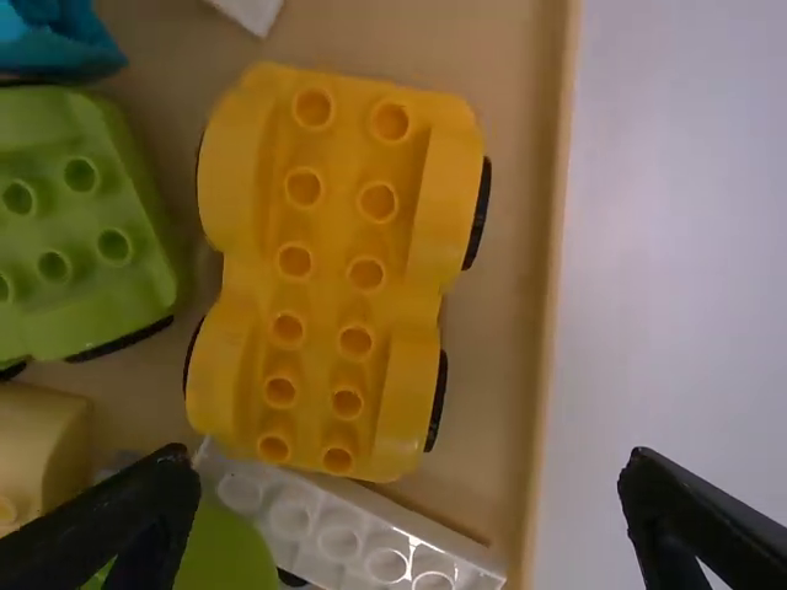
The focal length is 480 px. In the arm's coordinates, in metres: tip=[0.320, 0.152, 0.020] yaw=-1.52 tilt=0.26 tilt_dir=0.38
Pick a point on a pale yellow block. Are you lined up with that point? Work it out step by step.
Pale yellow block: at (44, 423)
Going straight down, the gripper lands at: (411, 437)
Gap right in the picture: about -0.106 m
Gap up in the picture: about -0.009 m, after correcting for the viewing angle (in raw pixels, the point is above the landing spot)
Picture right, in the arm's axes = (cos(yaw), sin(yaw)) = (cos(-1.52), sin(-1.52)) = (0.051, -0.999)
Picture up, in the arm's axes = (-sin(yaw), cos(yaw)) = (0.999, 0.051)
Move = gap right * picture right + gap up * picture up = -0.106 * (0.051, -0.999) + (-0.009) * (0.999, 0.051) = (-0.014, 0.105) m
Goal = tip + move = (0.320, 0.152) + (-0.014, 0.105) = (0.306, 0.257) m
Length of the move = sqrt((-0.014)^2 + 0.105^2) = 0.106 m
Lined up (within 0.02 m)? 0.106 >= 0.02, so no
